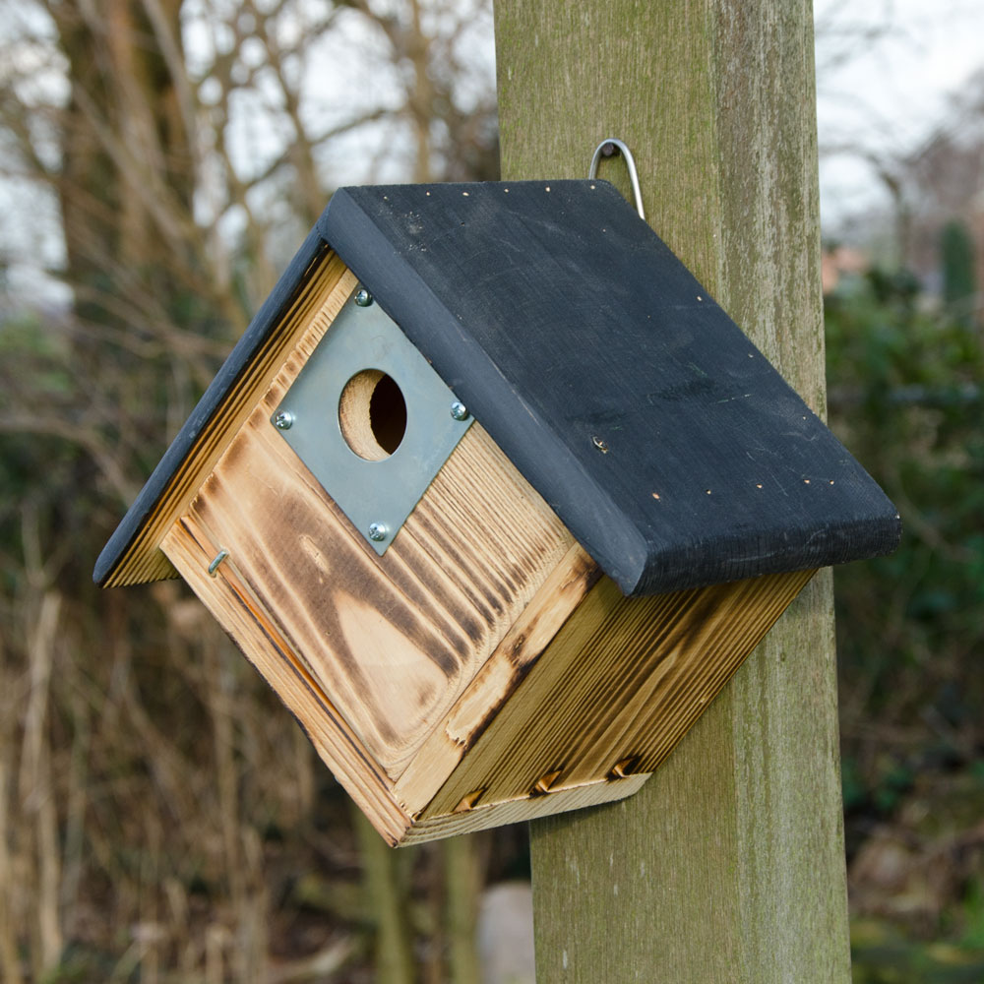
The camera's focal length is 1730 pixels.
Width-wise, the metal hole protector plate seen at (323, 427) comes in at 0.064 metres.
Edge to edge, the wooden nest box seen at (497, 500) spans 0.260 metres.
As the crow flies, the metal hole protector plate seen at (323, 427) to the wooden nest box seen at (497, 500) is 0.087 metres.
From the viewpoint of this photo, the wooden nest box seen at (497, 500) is 0.579 metres away.
